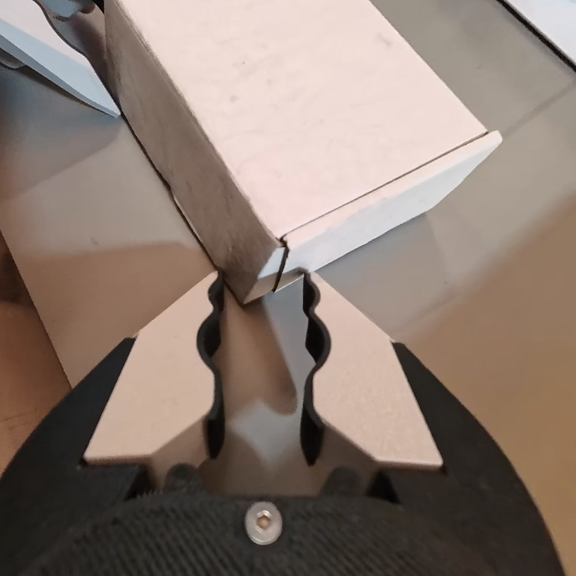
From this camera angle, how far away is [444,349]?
16.6 cm

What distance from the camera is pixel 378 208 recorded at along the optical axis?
127 millimetres

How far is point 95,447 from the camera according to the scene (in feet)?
0.197

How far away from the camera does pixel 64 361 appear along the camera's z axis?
13.5cm

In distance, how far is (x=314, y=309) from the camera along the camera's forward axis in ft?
0.352

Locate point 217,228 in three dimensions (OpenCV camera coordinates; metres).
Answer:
(-0.032, -0.026, 0.141)

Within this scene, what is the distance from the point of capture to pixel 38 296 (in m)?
0.142

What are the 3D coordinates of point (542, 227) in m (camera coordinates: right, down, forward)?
(0.147, -0.035, 0.201)

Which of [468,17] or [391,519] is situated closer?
[391,519]

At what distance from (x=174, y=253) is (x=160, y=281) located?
0.64 inches

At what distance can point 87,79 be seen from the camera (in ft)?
0.529

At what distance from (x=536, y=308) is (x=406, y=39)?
201mm

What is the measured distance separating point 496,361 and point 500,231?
0.077m

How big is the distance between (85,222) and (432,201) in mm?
180

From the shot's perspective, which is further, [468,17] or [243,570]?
[468,17]

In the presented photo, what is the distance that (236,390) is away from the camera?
143 millimetres

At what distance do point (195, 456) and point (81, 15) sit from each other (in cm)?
27.7

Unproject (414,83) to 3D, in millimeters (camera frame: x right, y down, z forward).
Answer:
(53, -87, 146)

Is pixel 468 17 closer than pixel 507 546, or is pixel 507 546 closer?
pixel 507 546

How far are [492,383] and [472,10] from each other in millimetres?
274

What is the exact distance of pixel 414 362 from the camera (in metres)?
0.087
